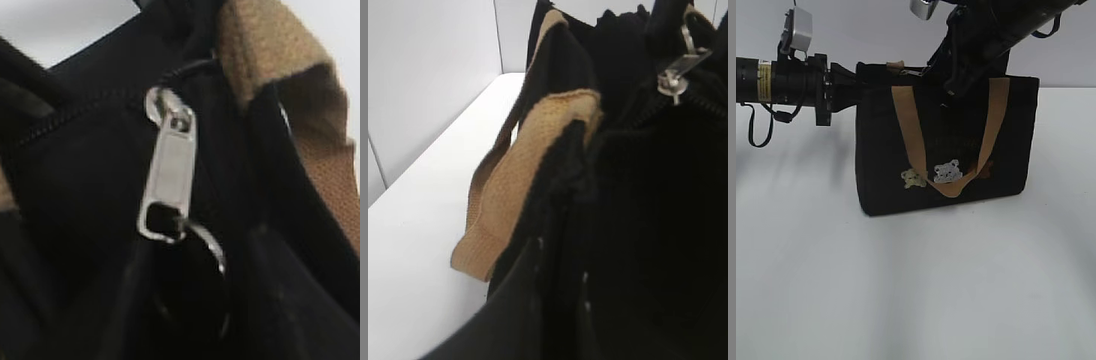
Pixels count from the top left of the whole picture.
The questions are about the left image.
whats closer to the camera pixel x=76, y=120 or pixel x=262, y=314 Pixel x=262, y=314.
What is the depth value of pixel x=49, y=247 (inches)? 4.8 in.
How far does pixel x=4, y=234 sit from pixel x=185, y=290 (inches)? 1.4 in.
What's the as-the-crow-flies distance from pixel x=262, y=314 to pixel x=49, y=247 (inches)? 1.8 in.
What is the depth value of pixel x=4, y=234 (inches)? 4.8 in.
